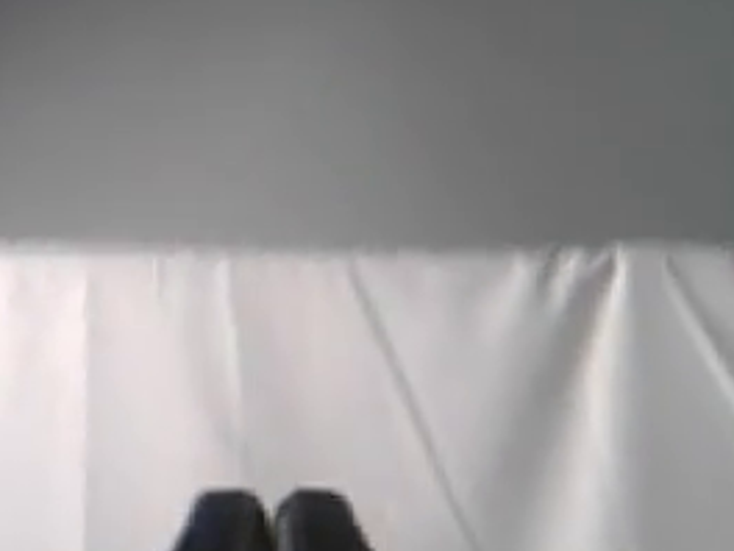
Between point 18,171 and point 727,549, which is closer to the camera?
point 727,549

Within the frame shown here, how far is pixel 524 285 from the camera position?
40.98 inches

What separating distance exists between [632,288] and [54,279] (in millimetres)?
433

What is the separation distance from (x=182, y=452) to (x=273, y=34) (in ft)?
1.48

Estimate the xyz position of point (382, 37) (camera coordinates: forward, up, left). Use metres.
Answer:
(1.240, 0.216, -0.014)

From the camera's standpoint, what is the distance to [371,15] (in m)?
1.25

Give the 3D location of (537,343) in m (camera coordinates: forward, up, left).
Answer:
(1.017, -0.049, -0.124)

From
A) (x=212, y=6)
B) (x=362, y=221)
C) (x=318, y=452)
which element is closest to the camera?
(x=318, y=452)

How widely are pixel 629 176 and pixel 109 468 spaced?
1.695 feet

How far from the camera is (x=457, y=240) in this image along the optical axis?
3.702 feet

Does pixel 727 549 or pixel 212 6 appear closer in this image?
pixel 727 549

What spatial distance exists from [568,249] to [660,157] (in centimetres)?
17.2

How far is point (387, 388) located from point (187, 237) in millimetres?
234

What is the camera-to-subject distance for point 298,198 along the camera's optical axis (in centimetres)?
114.2

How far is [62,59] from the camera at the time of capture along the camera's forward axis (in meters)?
1.20

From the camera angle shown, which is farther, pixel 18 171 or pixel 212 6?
pixel 212 6

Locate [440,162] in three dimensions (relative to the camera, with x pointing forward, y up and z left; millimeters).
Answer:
(1170, 96, -63)

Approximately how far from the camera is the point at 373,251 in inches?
41.10

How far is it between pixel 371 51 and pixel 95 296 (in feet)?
1.24

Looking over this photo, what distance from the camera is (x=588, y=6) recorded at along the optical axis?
4.179 ft

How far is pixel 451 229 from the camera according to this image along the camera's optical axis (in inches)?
44.67

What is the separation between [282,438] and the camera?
3.132ft

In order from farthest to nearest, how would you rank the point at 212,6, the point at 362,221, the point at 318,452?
the point at 212,6 → the point at 362,221 → the point at 318,452
